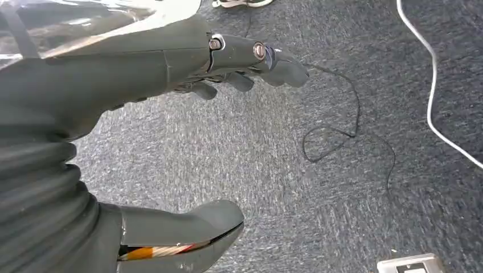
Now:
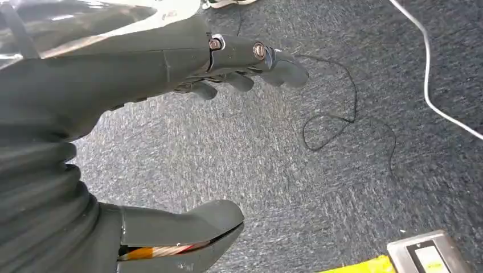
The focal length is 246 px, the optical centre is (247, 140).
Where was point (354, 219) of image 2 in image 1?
[347, 234]
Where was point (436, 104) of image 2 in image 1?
[438, 128]
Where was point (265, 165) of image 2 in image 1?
[261, 171]
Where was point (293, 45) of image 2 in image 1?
[300, 53]
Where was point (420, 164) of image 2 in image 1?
[416, 186]
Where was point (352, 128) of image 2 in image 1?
[353, 143]
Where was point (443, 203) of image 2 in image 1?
[437, 227]
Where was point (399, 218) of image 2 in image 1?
[391, 237]
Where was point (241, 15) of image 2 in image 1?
[250, 17]
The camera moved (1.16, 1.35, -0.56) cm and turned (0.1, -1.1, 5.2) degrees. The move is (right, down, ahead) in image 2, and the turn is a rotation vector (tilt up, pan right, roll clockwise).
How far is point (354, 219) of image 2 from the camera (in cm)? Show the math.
In image 1: (347, 234)
Lens distortion: small
Without the rotation = (347, 234) rotated by (-0.1, 1.1, -5.2) degrees = (361, 226)
Shift in x = 361 - 354 = 7 px, too small to triangulate
Estimated depth ≈ 55.8 cm
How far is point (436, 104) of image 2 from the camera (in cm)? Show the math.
In image 1: (438, 128)
Lens distortion: small
Without the rotation = (438, 128) rotated by (-0.1, 1.1, -5.2) degrees = (444, 111)
Shift in x = 444 - 436 = 8 px, too small to triangulate
Estimated depth ≈ 56.3 cm
